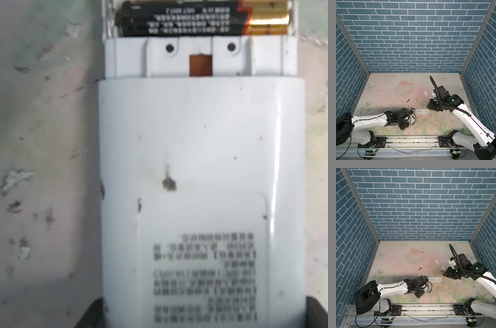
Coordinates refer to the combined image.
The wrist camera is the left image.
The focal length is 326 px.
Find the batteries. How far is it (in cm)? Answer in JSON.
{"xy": [203, 16], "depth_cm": 8.5}
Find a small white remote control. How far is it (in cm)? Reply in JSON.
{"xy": [203, 168], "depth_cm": 8.1}
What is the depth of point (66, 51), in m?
0.098
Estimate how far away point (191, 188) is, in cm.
8.1
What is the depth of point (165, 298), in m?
0.081
